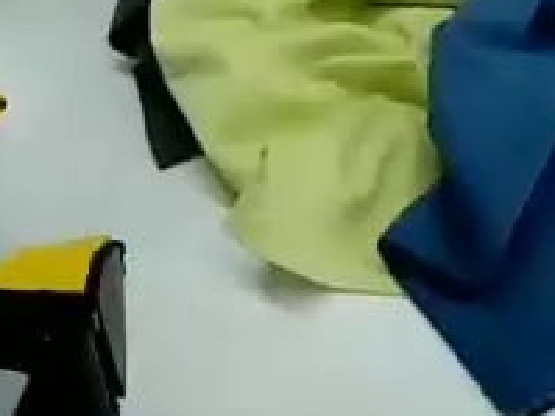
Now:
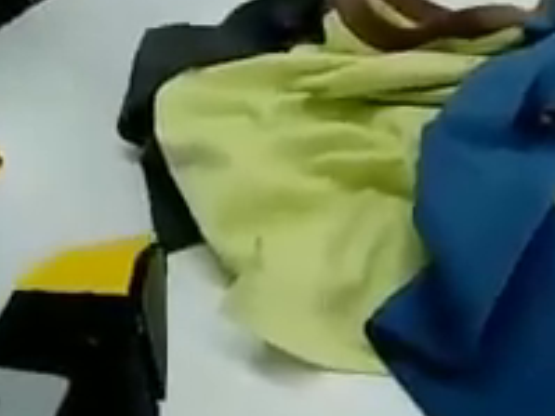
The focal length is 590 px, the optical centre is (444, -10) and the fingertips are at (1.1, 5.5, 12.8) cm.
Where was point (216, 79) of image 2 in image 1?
out of view
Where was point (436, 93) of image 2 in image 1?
out of view
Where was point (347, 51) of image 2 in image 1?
out of view
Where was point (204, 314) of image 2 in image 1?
[205, 233]
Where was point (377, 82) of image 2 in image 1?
out of view
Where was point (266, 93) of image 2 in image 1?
out of view
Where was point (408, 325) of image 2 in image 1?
[423, 241]
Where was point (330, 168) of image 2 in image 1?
[336, 73]
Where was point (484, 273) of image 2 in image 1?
[504, 184]
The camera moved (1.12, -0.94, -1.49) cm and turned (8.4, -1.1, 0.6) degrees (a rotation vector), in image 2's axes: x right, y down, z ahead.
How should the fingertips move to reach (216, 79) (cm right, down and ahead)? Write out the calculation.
In image 1: out of view, so can't triangulate
Depth by eye ≈ 30.1 cm
Right of the camera ≈ -12.4 cm
Down from the camera ≈ 4.8 cm
Offset = (right, down, depth) - fingertips = (-12.4, 4.8, 30.1) - (1.1, 5.5, 12.8) = (-13.5, -0.7, 17.3) cm
If I closed now, would that point be between the fingertips? no
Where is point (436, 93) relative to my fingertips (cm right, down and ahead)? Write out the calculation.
In image 1: out of view, so can't triangulate
Depth by eye ≈ 32.2 cm
Right of the camera = (x - centre x) · depth / focal length = (436 - 444) · 32.2 / 590 = -0.4 cm
Down from the camera = (y - centre y) · depth / focal length = (93 - (-10)) · 32.2 / 590 = 5.6 cm
Offset = (right, down, depth) - fingertips = (-0.4, 5.6, 32.2) - (1.1, 5.5, 12.8) = (-1.5, 0.1, 19.4) cm
If I closed now, would that point be between the fingertips? no
